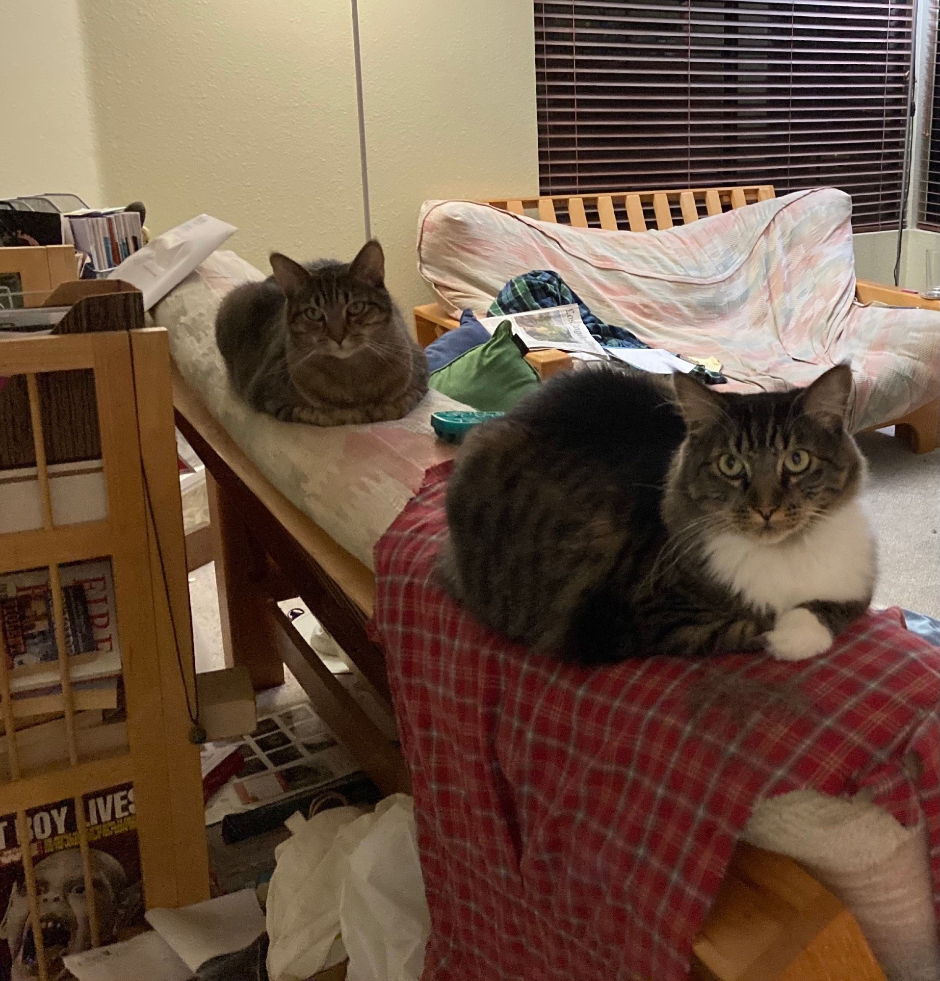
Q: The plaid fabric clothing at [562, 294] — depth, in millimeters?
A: Somewhere near 4315 millimeters.
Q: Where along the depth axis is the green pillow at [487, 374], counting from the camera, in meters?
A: That's 3.166 meters.
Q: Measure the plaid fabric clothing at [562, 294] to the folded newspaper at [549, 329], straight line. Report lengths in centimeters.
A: I'd say 34.2 centimeters.
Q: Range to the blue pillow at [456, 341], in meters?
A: The camera is 3.690 meters from the blue pillow at [456, 341].
